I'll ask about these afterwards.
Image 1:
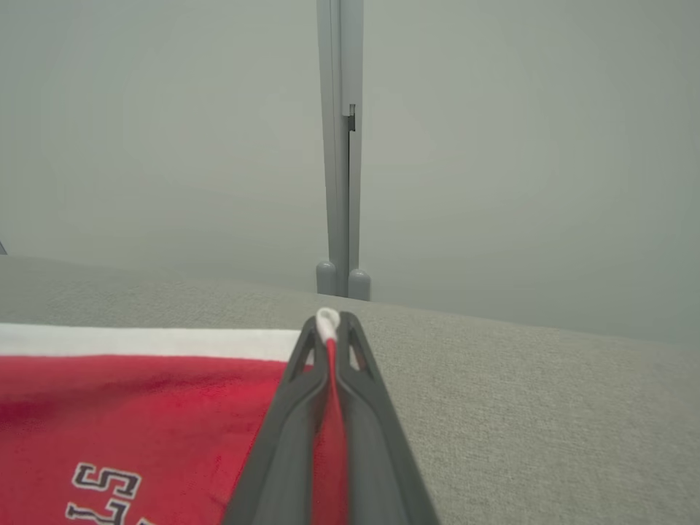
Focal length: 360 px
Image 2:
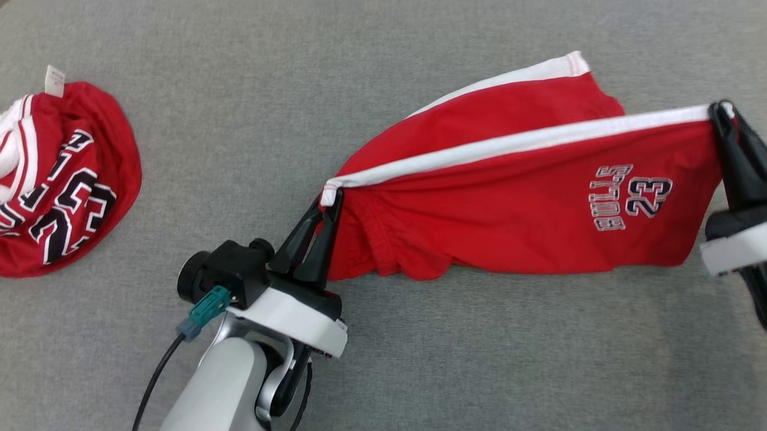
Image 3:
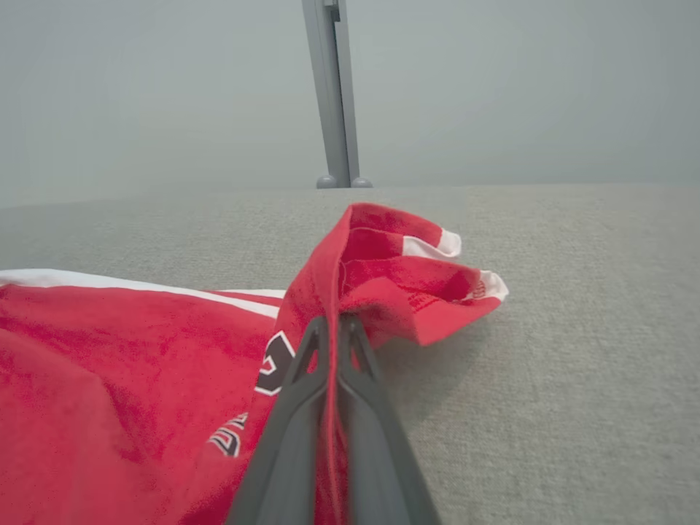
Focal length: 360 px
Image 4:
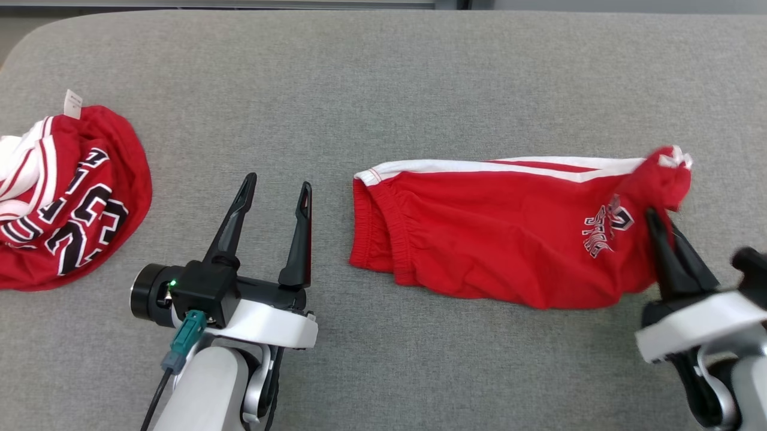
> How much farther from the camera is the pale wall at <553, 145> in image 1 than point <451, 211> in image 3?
18.0 cm
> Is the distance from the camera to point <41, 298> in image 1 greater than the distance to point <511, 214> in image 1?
No
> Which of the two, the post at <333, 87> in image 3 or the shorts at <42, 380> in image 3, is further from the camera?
The post
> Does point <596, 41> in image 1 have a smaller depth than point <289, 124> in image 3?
Yes
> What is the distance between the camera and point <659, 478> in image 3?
12.7 cm
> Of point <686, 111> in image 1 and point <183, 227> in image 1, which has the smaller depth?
Point <686, 111> in image 1
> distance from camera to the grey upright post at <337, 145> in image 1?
56.7 cm
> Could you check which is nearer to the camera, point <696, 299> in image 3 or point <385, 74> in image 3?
Point <696, 299> in image 3
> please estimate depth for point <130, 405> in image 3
15.4 cm
